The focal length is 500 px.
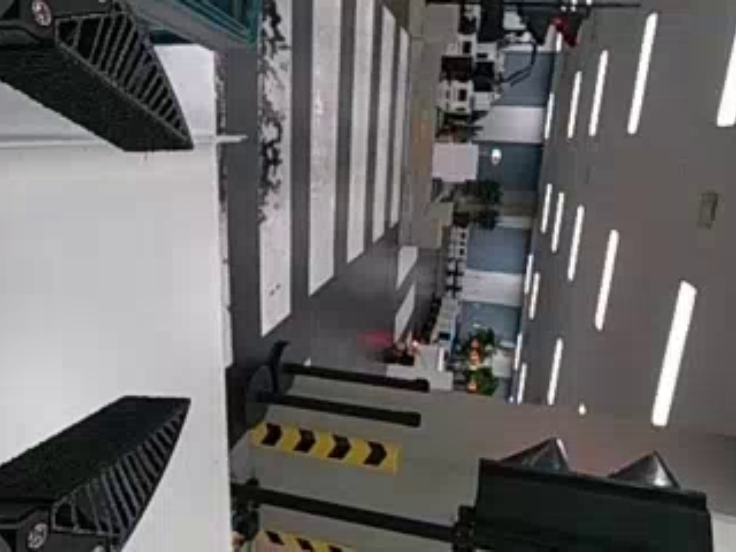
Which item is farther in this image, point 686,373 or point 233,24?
point 686,373

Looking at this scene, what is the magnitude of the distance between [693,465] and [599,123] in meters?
6.29

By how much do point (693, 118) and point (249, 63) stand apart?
12.129 ft

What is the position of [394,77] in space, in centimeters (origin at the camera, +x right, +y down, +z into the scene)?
(28.3, -213.3, 531.6)

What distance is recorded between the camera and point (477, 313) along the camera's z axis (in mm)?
14862

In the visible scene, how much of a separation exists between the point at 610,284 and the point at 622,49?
3216 millimetres

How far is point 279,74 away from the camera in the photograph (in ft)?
8.33

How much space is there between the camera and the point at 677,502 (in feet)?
5.17

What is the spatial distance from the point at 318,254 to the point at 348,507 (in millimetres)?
2012

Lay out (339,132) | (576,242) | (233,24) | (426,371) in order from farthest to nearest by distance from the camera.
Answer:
(576,242)
(426,371)
(339,132)
(233,24)

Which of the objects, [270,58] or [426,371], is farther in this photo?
[426,371]

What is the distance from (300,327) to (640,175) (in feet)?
13.66

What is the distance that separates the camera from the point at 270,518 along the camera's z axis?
2755 millimetres

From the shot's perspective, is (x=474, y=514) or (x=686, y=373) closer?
(x=474, y=514)

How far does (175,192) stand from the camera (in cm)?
57.0

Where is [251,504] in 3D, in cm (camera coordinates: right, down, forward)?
(-61.9, 122.1, 265.1)

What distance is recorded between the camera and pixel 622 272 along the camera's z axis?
560.7cm

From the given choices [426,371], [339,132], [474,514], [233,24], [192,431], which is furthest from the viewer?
[426,371]

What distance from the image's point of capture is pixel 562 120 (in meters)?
11.30

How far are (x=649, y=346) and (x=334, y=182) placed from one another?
3202mm

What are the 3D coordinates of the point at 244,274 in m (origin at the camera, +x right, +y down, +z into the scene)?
(-0.598, -0.006, 2.425)

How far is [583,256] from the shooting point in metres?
7.64

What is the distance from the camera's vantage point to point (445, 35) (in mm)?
6216
